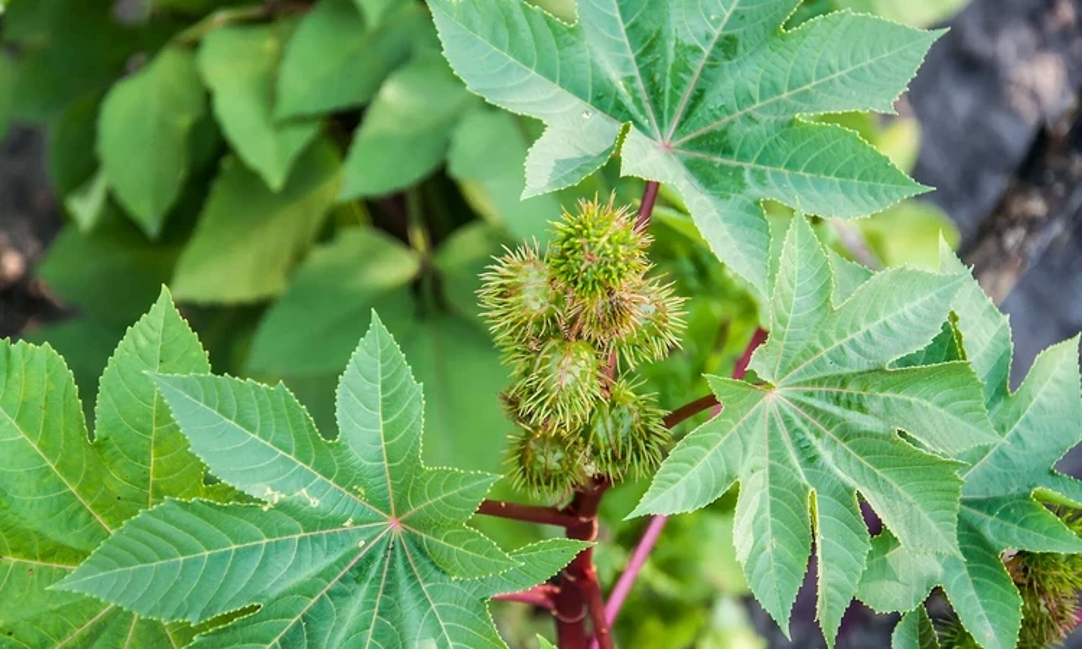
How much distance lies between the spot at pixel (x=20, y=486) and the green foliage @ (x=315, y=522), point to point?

Approx. 8 cm.

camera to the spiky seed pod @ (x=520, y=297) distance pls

Approx. 38 cm.

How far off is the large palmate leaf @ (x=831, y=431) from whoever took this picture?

Approx. 39 cm.

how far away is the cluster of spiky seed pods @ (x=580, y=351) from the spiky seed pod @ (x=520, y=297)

Approx. 2 cm.

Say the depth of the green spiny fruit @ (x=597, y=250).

Approx. 37 cm.

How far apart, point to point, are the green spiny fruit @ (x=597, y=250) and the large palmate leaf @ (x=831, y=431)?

Approx. 8 cm.

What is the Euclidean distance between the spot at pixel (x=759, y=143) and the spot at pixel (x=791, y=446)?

Approx. 9 cm.

